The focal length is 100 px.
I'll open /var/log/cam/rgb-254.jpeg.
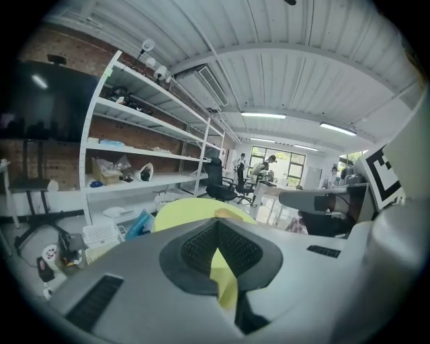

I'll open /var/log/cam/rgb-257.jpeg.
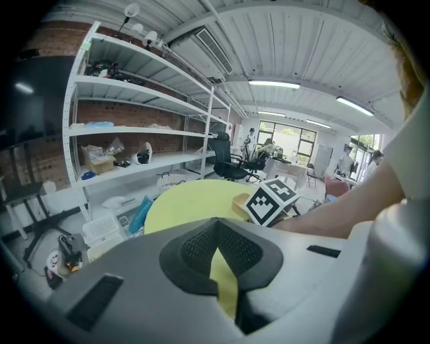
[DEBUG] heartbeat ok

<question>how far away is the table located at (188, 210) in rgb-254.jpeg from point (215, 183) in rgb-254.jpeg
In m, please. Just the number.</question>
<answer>1.60</answer>
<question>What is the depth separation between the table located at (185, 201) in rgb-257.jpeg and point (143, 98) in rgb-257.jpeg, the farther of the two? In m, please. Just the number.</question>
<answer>0.59</answer>
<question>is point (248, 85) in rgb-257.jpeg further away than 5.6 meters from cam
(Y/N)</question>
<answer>N.</answer>
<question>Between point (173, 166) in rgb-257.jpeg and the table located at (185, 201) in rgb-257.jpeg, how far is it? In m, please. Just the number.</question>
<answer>1.98</answer>
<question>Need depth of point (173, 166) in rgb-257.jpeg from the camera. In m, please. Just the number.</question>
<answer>2.20</answer>
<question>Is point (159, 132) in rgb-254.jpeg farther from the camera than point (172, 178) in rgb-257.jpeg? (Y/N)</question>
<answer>Y.</answer>
